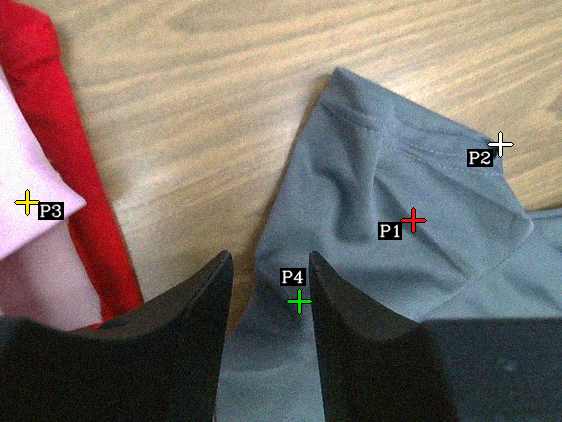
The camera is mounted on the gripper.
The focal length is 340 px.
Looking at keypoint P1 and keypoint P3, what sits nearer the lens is keypoint P3.
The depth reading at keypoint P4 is 17.0 centimeters.
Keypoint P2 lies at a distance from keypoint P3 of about 23.3 centimeters.
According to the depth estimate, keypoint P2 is 20.2 centimeters from the camera.
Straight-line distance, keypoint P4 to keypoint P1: 7.6 centimeters.
